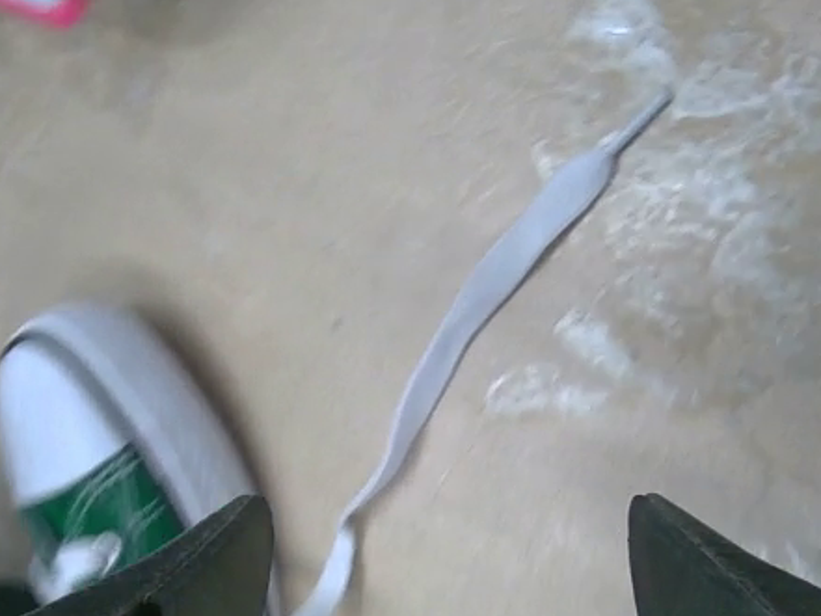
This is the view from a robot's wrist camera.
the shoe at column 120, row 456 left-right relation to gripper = left
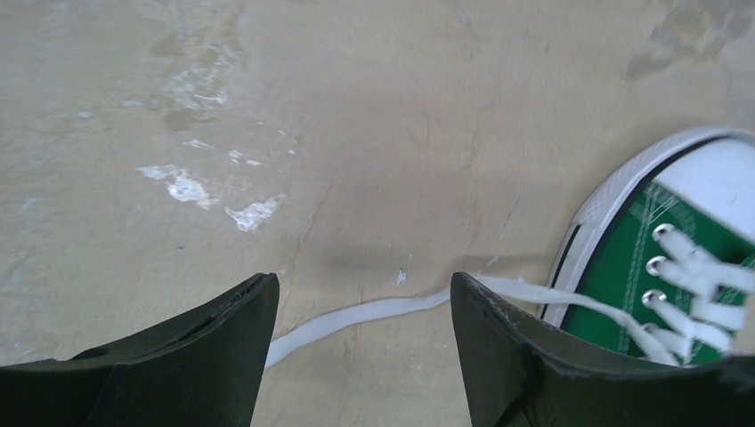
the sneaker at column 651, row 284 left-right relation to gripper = right
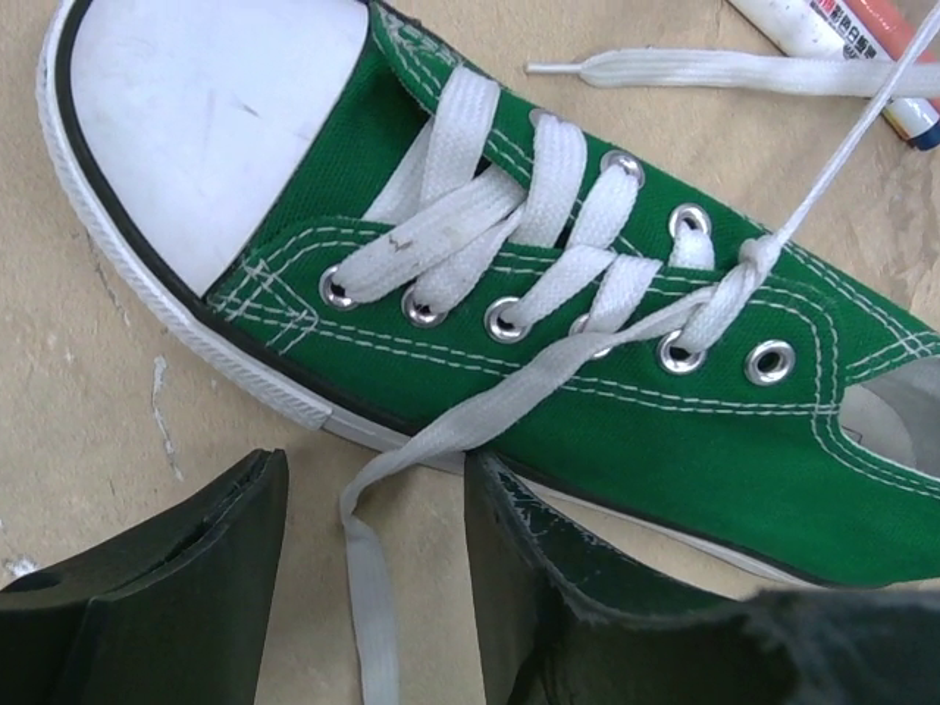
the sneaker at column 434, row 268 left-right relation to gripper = right
